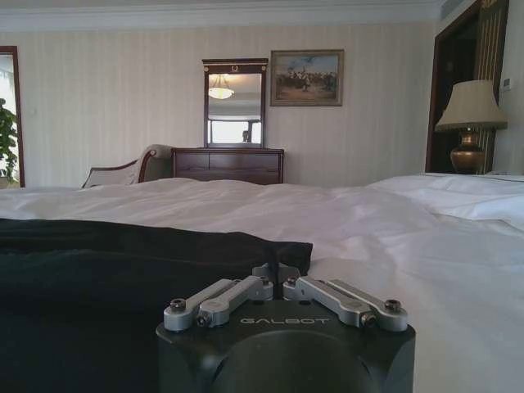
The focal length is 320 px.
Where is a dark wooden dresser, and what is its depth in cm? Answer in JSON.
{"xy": [254, 165], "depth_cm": 325.7}
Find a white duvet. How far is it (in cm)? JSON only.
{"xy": [434, 243], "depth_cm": 45.4}
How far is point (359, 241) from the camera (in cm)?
51.0
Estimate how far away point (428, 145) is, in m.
3.454
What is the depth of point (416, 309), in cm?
30.2
